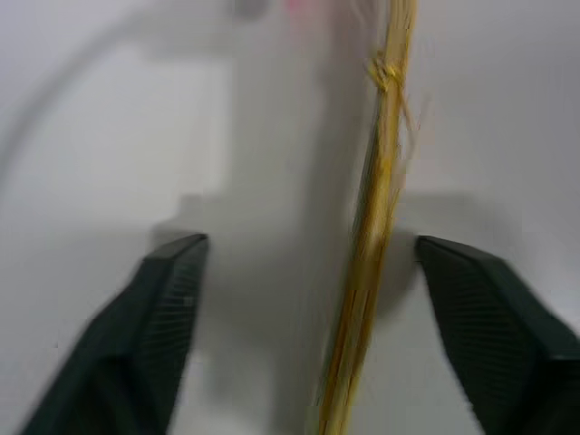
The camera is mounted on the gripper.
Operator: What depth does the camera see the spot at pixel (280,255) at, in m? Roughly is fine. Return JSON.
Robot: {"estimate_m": 0.11}
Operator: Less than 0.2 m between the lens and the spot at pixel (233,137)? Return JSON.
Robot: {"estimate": true}
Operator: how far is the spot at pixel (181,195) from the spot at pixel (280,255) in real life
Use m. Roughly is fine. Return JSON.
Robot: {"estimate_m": 0.04}
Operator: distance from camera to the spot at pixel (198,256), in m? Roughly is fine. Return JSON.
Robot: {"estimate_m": 0.09}
